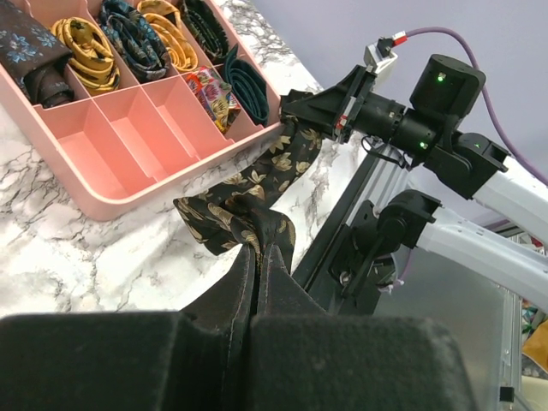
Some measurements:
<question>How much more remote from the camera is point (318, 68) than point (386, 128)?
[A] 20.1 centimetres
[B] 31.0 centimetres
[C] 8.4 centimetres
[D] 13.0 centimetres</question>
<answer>[B]</answer>
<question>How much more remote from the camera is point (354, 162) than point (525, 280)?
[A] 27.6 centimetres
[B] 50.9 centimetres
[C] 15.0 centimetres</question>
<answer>[A]</answer>
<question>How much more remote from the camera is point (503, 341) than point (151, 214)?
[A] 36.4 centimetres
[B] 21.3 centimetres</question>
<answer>[A]</answer>
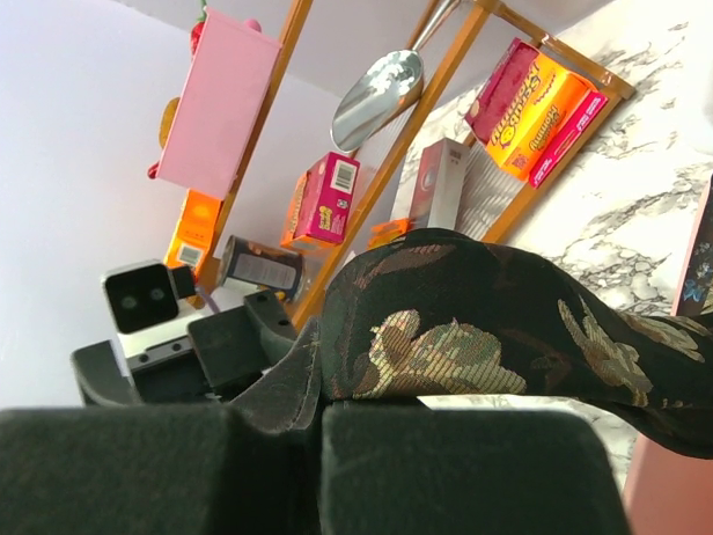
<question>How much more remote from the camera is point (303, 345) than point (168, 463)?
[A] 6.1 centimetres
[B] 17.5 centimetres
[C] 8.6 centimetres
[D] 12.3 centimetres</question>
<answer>[C]</answer>
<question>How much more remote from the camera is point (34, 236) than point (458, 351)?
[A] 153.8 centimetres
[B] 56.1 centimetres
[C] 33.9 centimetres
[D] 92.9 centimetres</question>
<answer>[B]</answer>
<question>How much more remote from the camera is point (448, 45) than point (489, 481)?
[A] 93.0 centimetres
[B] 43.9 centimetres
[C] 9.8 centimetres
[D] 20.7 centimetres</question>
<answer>[B]</answer>
